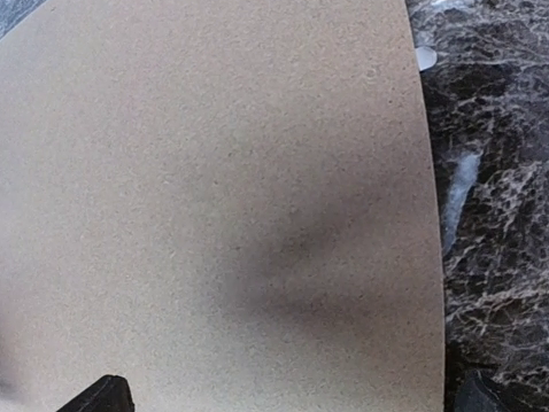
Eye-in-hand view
Operator: Checking: how far is the spot at pixel (232, 270) from my camera right now?
1) 129 mm
2) 196 mm
Robot: 1
Operator: Is the spot at pixel (536, 110) less than 60 mm out from the lens?
1) No
2) Yes
Robot: 1
Operator: I'd like to know the distance between the spot at pixel (123, 226) and the spot at pixel (232, 270).
1) 102 mm
2) 55 mm
Robot: 2
Operator: Does the spot at pixel (240, 253) appear deeper in the image than the spot at pixel (123, 226)?
1) No
2) Yes
Robot: 1
